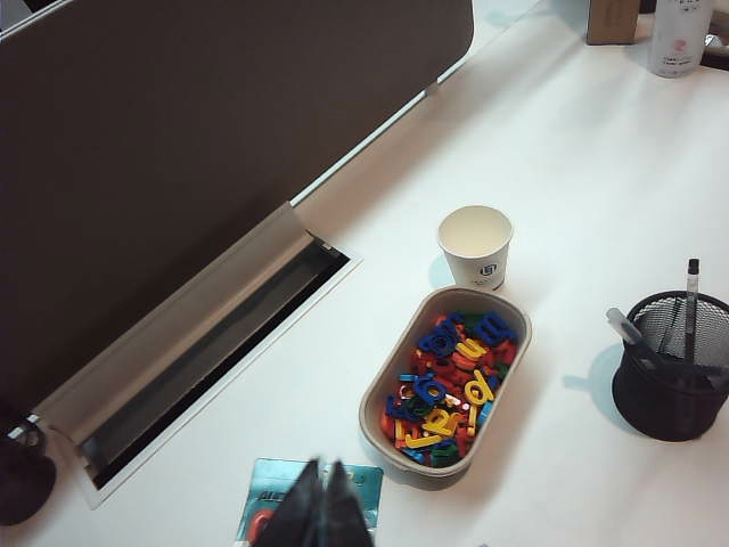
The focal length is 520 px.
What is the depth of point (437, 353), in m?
0.500
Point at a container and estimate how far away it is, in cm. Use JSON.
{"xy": [672, 370], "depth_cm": 39.4}
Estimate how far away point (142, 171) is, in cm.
53.7
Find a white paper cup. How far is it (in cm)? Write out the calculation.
Position in the image: (475, 245)
Edges: (465, 285), (480, 205)
Apparent span = sqrt((480 - 465)**2 + (285 - 205)**2) = 81 px
Real span ~ 8.4 cm
Distance = focal length * real span / apparent span = 520 * 8.4 / 81 = 53.9 cm
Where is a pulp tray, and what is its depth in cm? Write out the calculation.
Position in the image: (382, 394)
Edges: (395, 474), (485, 292)
Apparent span = sqrt((485 - 395)**2 + (474 - 292)**2) = 203 px
Real span ~ 19.6 cm
Distance = focal length * real span / apparent span = 520 * 19.6 / 203 = 50.2 cm
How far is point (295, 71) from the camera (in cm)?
60.9
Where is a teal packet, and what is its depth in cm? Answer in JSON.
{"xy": [267, 503], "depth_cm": 48.6}
